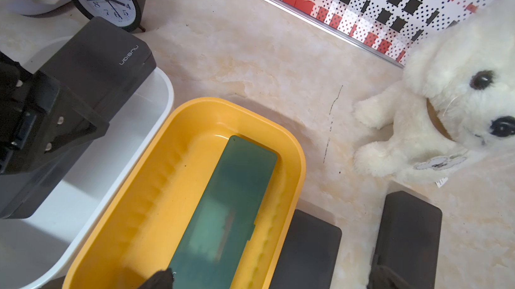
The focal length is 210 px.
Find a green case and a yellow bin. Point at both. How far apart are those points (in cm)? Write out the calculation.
Green case: pixel (205, 260), depth ≈ 22.9 cm
Yellow bin: pixel (132, 243), depth ≈ 24.1 cm
Offset in the image plane ≈ 8.8 cm
Depth offset = 24.1 - 22.9 = 1.2 cm
Distance = sqrt(offset in the image plane^2 + depth offset^2) = sqrt(8.8^2 + 1.2^2) = 8.9 cm
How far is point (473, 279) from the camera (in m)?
0.300
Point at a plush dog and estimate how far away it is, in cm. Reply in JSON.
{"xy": [478, 100], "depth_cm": 17.3}
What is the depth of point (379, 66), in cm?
40.4
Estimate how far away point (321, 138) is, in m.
0.335
